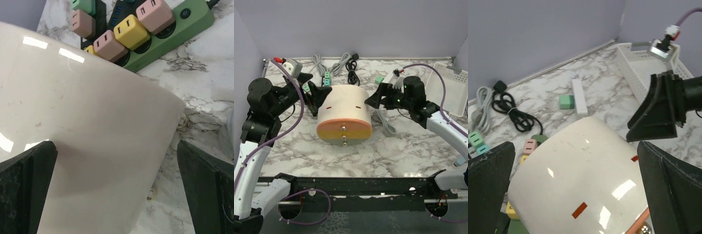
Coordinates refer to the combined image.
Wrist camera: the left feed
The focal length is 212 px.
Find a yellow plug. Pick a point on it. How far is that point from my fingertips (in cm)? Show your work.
Where the fingertips would meet: pixel (115, 145), depth ~ 14.9 cm
Yellow plug: pixel (128, 31), depth ~ 31.8 cm
Ahead = object depth - fingertip depth = 31.8 - 14.9 = 16.9 cm
Right of the fingertips ~ 1.4 cm
Down from the fingertips ~ -14.9 cm
Distance = sqrt(ahead**2 + right**2 + down**2) = sqrt(16.9**2 + 1.4**2 + (-14.9)**2) = 22.6 cm
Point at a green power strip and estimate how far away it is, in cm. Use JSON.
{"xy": [168, 29], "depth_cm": 32.3}
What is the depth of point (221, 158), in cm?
28.8
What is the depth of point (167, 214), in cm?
32.4
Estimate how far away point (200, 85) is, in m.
0.319
